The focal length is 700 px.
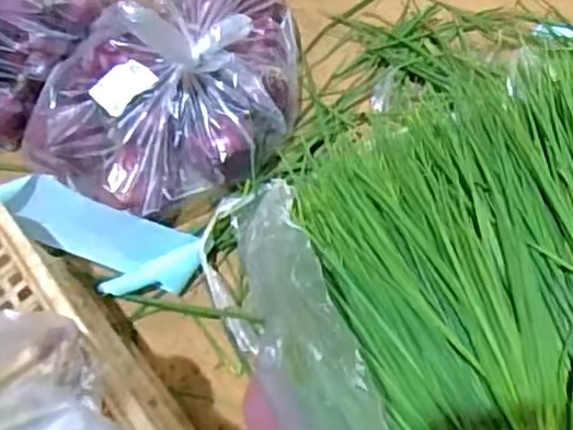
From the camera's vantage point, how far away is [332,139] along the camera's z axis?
0.945 m

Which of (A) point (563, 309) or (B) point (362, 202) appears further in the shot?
(B) point (362, 202)

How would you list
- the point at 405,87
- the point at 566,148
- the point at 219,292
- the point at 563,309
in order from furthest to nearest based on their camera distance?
the point at 405,87
the point at 219,292
the point at 566,148
the point at 563,309

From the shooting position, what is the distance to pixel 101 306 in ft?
2.889

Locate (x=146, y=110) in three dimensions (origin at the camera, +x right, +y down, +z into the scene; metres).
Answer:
(-0.166, -0.129, 0.881)

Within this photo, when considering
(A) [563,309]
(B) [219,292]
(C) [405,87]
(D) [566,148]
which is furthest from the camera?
(C) [405,87]

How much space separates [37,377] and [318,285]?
0.619 ft

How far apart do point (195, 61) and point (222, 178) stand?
14.6 cm

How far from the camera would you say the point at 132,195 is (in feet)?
2.868

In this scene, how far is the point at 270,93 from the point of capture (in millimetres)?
909

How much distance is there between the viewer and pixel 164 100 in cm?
88.4

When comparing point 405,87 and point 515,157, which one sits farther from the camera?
point 405,87

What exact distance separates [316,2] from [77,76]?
36.2 cm

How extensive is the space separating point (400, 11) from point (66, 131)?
0.499 metres

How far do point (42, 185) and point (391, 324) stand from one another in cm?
45.5

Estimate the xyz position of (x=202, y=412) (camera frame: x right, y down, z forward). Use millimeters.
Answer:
(-85, 211, 830)

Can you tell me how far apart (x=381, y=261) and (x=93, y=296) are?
0.389m

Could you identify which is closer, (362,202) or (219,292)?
(362,202)

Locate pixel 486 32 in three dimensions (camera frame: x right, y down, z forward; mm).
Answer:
(290, -264, 964)

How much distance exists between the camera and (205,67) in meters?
0.883

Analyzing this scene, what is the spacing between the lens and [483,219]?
629mm

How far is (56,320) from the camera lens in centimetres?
55.7

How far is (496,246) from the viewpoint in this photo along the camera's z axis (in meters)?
0.615
